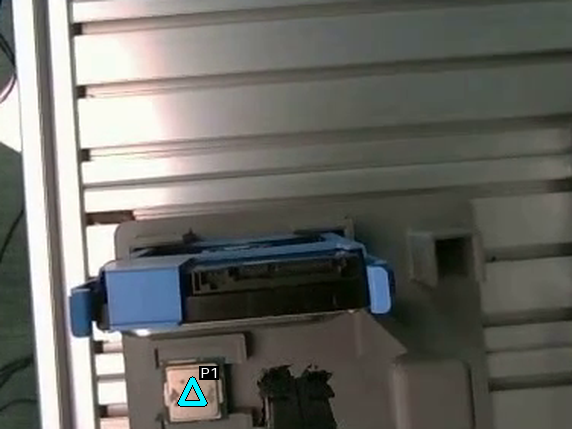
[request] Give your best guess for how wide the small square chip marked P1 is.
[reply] Roughly 3.5 cm.
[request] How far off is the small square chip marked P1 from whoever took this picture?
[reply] Roughly 34.9 cm.
